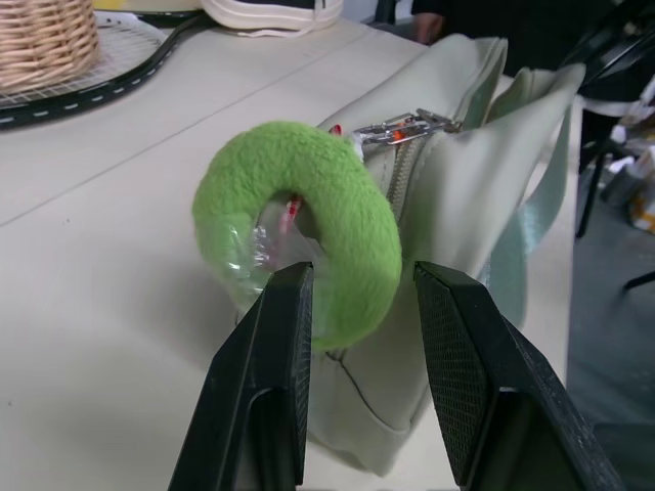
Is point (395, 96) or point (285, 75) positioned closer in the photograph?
point (395, 96)

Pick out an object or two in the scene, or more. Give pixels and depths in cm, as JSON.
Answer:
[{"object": "keychain", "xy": [308, 205], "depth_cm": 10.2}]

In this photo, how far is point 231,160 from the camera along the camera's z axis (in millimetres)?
112

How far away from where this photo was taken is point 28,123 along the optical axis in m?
0.34

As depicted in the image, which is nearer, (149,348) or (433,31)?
(149,348)

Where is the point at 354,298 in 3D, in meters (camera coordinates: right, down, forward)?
(0.007, 0.013, 0.102)

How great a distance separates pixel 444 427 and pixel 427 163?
0.07 metres

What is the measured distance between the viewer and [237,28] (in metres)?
0.57

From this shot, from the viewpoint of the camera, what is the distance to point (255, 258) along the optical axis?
0.11 metres

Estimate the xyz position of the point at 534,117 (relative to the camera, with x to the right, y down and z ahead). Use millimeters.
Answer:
(69, -43, 133)

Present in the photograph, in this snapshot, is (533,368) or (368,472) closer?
(533,368)

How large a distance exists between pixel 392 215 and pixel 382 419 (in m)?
0.07

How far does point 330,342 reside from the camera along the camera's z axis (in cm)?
10.8

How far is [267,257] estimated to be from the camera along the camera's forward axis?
0.349 feet

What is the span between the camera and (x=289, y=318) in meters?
0.07

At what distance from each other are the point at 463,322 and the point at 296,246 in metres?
0.05

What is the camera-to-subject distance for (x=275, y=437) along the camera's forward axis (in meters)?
0.06

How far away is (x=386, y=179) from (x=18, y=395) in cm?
20.3
